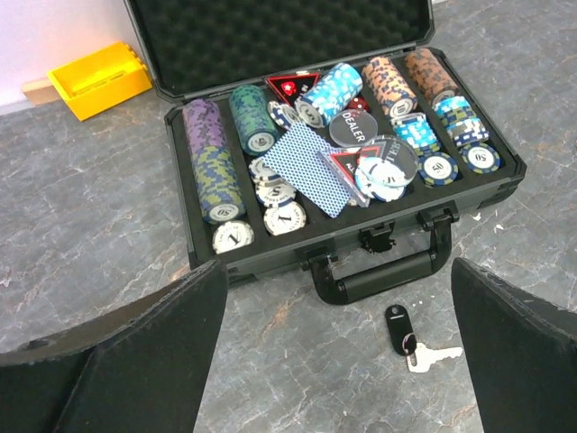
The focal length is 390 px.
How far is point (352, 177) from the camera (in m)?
0.376
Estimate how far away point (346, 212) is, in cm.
37.2
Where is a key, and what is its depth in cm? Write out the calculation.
Pixel: (425, 356)
Endpoints: (407, 357), (455, 357)
Size in pixels = 455 - 407 = 48 px
Actual size ~ 4.5 cm
Distance from the camera = focal length * actual size / size in pixels = 390 * 4.5 / 48 = 36.6 cm
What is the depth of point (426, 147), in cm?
39.2
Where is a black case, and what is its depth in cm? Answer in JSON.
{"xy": [217, 44], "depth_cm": 43.1}
